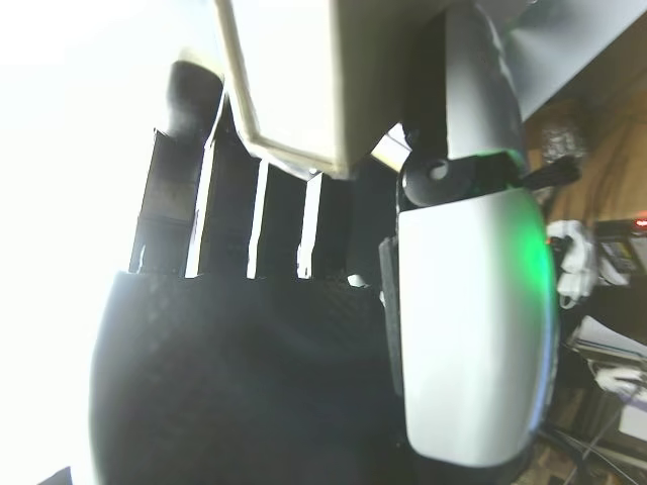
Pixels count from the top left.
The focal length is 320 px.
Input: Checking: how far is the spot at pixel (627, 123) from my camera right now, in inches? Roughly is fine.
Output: Roughly 29 inches.
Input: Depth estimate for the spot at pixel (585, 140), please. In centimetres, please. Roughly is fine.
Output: That's 83 centimetres.
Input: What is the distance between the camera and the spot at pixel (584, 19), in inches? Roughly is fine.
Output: Maybe 16 inches.
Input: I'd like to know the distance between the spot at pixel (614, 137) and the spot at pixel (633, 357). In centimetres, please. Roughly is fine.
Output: That's roughly 57 centimetres.
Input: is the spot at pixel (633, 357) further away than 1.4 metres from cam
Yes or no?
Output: No.
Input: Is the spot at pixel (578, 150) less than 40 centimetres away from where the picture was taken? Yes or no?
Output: No.
